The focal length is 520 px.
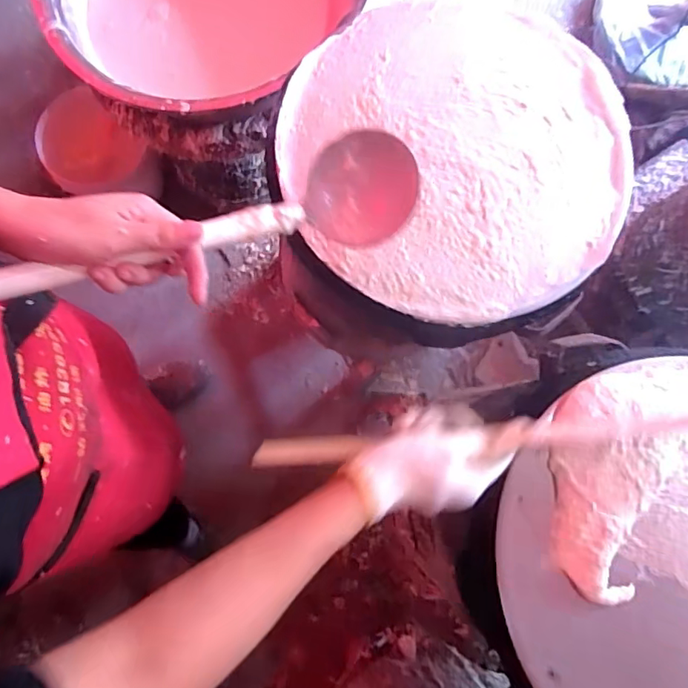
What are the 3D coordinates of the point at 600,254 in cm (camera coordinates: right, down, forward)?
(25.9, -9.6, 56.5)

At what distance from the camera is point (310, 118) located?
551mm

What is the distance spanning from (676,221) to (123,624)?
2.994 ft

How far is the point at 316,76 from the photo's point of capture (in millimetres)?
558

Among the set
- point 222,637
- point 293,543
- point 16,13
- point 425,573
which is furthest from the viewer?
point 16,13

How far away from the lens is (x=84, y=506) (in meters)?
0.500

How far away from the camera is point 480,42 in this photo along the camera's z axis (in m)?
0.578

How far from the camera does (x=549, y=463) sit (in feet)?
1.728

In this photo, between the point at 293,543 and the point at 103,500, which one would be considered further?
the point at 103,500

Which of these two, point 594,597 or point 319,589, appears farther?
point 319,589

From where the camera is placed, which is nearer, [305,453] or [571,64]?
[305,453]

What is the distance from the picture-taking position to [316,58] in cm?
55.4

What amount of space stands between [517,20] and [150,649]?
28.06 inches

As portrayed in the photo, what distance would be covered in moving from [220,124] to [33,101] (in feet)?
2.991

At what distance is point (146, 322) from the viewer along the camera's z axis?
4.200 ft

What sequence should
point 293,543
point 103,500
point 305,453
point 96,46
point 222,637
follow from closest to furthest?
point 222,637 → point 293,543 → point 305,453 → point 103,500 → point 96,46

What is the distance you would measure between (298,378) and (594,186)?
0.893 metres

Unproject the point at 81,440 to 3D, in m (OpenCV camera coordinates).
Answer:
(-0.243, 0.088, 0.460)

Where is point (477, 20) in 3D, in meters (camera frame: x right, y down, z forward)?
(0.152, -0.376, 0.584)

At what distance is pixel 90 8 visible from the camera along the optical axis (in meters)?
0.779

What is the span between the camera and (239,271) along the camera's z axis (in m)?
1.356

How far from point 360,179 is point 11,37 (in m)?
1.509

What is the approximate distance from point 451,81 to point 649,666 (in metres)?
0.582
